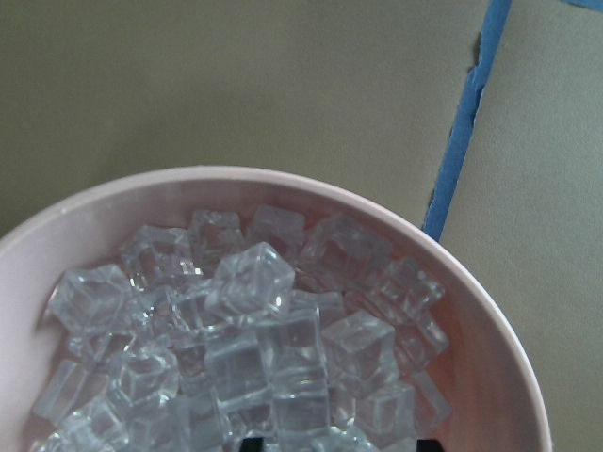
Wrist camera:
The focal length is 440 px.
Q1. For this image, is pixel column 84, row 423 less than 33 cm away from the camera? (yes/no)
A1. yes

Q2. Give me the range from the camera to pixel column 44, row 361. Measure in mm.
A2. It's 182 mm away.

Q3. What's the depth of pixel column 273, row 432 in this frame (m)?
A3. Pixel column 273, row 432 sits about 0.169 m away.

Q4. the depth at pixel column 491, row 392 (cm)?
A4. It's 15.1 cm away.

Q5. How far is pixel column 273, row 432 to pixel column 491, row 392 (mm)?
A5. I'd say 82 mm.

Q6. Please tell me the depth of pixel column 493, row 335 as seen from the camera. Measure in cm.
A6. 13.1 cm, roughly.

